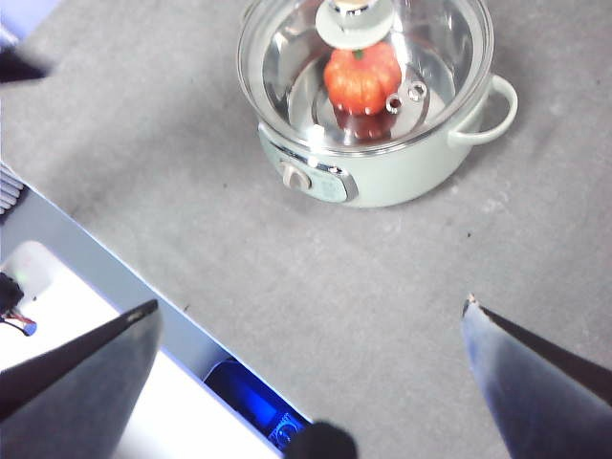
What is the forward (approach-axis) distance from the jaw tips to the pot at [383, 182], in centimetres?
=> 29.2 cm.
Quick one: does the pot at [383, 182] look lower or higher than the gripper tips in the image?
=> Higher.
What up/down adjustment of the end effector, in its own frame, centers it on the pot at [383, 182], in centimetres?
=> Down by 3.8 cm.
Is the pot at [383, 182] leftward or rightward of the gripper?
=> Right.
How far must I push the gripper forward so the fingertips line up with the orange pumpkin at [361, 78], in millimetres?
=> 353 mm.
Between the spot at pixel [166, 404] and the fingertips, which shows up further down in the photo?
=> The spot at pixel [166, 404].
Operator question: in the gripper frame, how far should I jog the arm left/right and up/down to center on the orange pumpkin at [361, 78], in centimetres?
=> Right by 5.1 cm and up by 5.5 cm.
